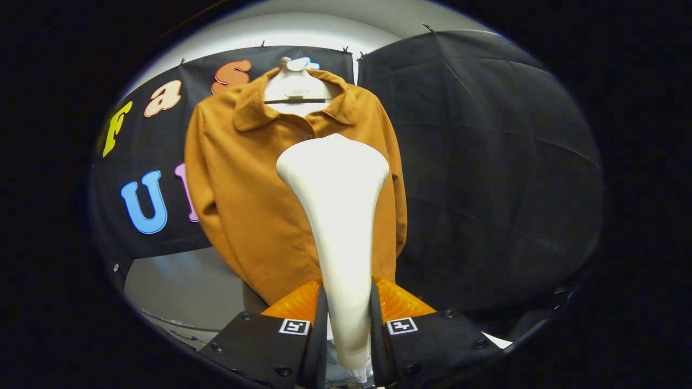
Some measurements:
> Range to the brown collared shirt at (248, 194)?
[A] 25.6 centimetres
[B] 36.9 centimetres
[A] 25.6 centimetres
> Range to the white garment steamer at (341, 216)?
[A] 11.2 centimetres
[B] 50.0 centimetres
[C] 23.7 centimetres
[A] 11.2 centimetres
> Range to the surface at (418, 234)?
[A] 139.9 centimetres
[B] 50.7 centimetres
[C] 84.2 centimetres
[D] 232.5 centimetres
[C] 84.2 centimetres
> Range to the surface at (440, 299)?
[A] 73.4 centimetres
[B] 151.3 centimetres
[A] 73.4 centimetres
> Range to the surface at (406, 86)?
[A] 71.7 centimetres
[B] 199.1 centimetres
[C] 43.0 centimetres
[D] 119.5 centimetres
[A] 71.7 centimetres
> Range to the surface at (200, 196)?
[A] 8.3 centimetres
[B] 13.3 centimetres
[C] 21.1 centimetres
[C] 21.1 centimetres
